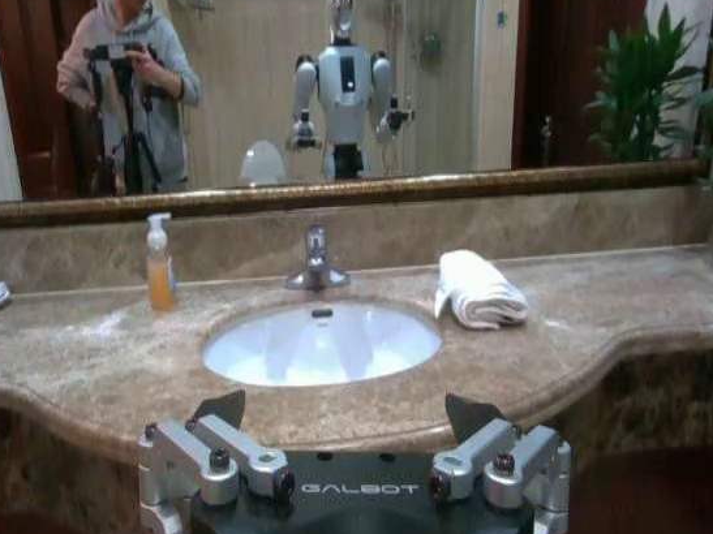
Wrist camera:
- Tell me the distance from the viewpoint to the counter at pixel x=631, y=318. Give it in centimeters.
- 70.7 cm
- Is the towel at pixel x=479, y=291 or the chrome tap at pixel x=317, y=261 the nearer one?
- The towel
- Teleop here, how wide is the towel at pixel x=479, y=291 so I can set the jaws (centimeters)?
- 14.6 cm
